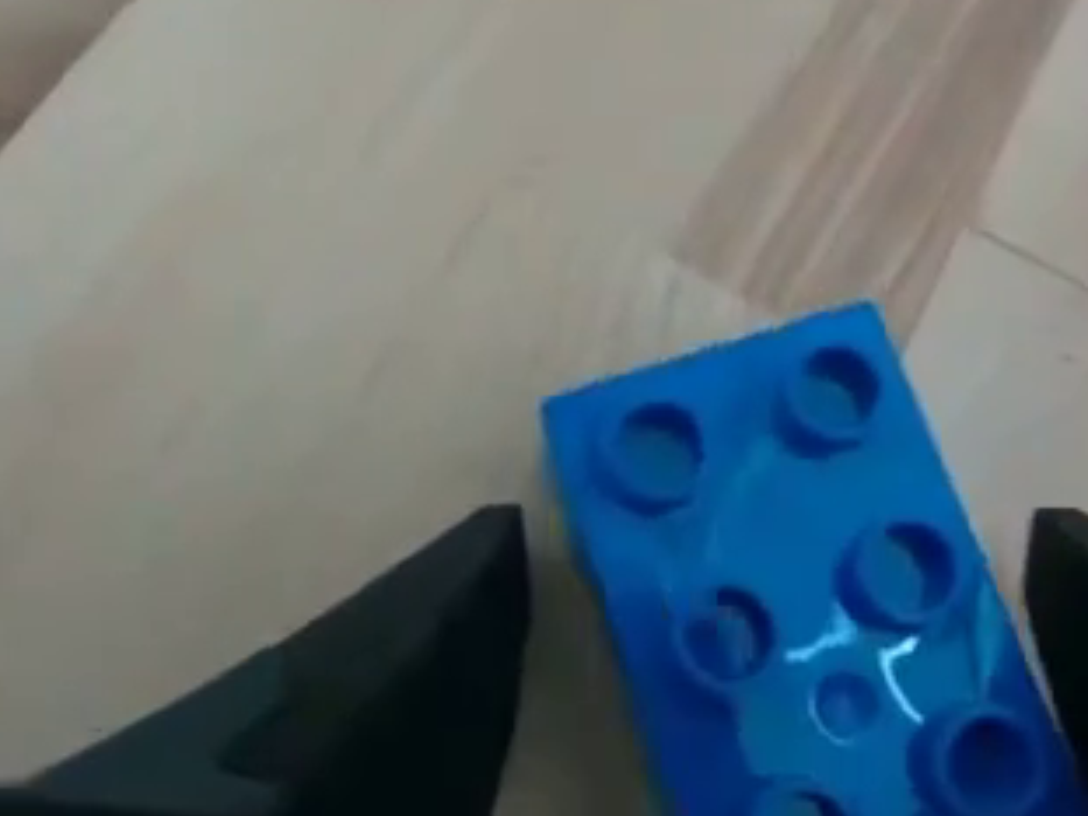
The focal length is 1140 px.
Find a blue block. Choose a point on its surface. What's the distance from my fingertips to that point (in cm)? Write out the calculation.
Where the fingertips would meet: pixel (777, 555), depth ≈ 10.9 cm
Blue block: pixel (834, 632), depth ≈ 8.7 cm
Ahead = object depth - fingertip depth = 8.7 - 10.9 = -2.2 cm
Right of the fingertips ≈ 0.2 cm
Down from the fingertips ≈ 0.2 cm
Distance = √(ahead² + right² + down²) = √((-2.2)² + 0.2² + 0.2²) = 2.2 cm
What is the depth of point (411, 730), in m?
0.07
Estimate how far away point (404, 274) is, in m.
0.11
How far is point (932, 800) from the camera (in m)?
0.08
